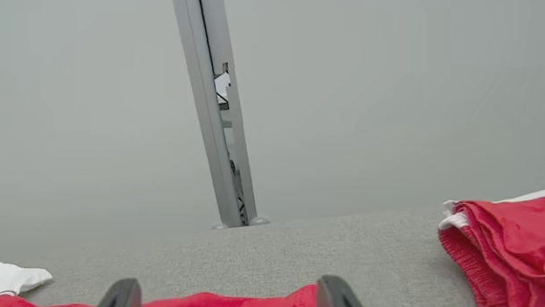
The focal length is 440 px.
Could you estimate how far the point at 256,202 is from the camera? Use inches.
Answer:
27.6
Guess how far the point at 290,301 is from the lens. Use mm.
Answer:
296
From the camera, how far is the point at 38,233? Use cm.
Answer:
71.4
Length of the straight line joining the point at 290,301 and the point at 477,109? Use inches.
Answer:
19.1
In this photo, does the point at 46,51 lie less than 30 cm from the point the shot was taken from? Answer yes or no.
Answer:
No.
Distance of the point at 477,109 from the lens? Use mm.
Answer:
662
